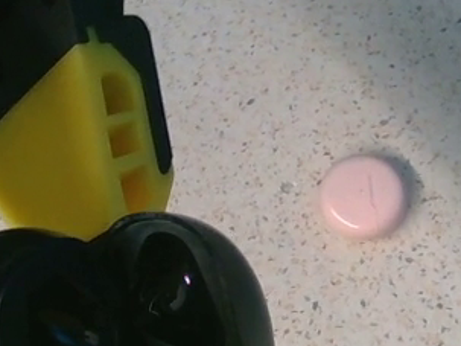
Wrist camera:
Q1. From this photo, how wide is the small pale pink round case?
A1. approx. 4.7 centimetres

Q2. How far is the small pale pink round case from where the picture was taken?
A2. approx. 33.0 centimetres

